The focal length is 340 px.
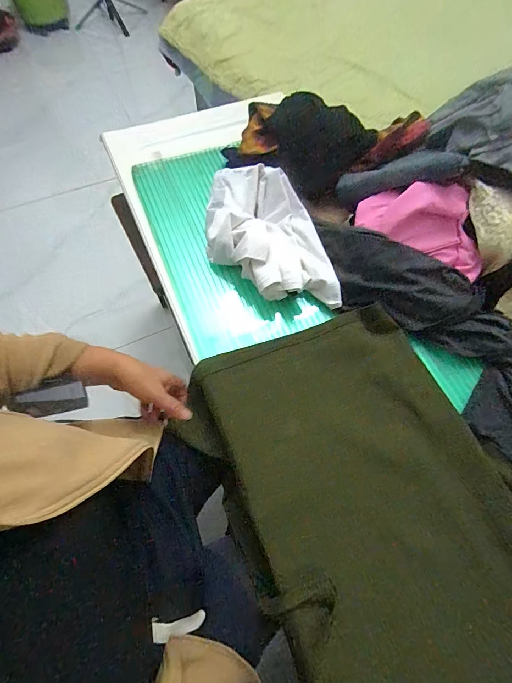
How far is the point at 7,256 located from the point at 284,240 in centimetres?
114.0

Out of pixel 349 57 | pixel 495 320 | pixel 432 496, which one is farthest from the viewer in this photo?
pixel 349 57

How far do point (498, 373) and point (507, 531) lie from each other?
209 millimetres

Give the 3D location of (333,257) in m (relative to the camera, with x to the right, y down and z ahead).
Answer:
(0.123, -0.133, 0.549)

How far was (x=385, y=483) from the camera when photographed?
0.475 m

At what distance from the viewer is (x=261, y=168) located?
603mm

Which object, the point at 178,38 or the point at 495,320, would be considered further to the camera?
the point at 178,38

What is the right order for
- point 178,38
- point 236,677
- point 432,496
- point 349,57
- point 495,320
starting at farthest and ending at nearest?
point 178,38
point 349,57
point 495,320
point 432,496
point 236,677

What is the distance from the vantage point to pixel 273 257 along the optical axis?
53.5cm

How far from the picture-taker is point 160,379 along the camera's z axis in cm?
48.1

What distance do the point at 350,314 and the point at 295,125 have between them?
15.06 inches

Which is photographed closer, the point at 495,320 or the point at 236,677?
the point at 236,677

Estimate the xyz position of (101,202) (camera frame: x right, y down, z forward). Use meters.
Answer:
(-0.574, -0.517, 1.321)

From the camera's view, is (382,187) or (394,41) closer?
(382,187)

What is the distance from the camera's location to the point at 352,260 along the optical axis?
532 millimetres

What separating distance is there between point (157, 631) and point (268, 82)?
1116 millimetres

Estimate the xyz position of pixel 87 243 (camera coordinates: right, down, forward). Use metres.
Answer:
(-0.624, -0.361, 1.308)

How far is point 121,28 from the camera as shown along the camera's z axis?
171.1 centimetres

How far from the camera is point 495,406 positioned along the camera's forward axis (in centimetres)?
47.5

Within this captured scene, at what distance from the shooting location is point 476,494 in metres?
0.438

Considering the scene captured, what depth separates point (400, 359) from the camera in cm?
51.4

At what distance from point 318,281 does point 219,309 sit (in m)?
0.388

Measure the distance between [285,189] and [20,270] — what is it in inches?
42.77
